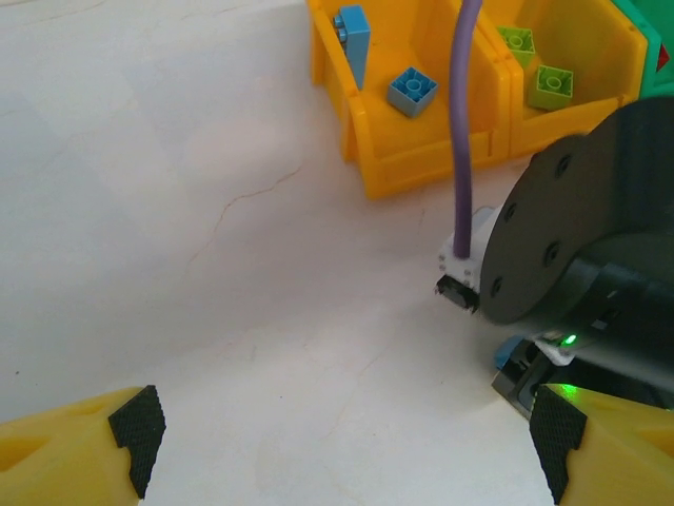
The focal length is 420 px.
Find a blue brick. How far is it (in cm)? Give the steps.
Position in the image: (411, 94)
Edge pixels: (399, 109), (423, 74)
Size in pixels = sqrt((423 - 399)**2 + (109 - 74)**2) = 42 px
Actual size ~ 3.7 cm
Distance = focal length * actual size / size in pixels = 420 * 3.7 / 42 = 37.0 cm
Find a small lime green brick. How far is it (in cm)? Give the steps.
Position in the image: (551, 92)
Edge pixels: (531, 85), (572, 92)
Size in pixels = sqrt((572 - 531)**2 + (92 - 85)**2) = 42 px
Actual size ~ 3.6 cm
Distance = focal length * actual size / size in pixels = 420 * 3.6 / 42 = 36.0 cm
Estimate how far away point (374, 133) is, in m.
0.366
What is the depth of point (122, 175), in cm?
34.2
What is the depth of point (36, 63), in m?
0.385
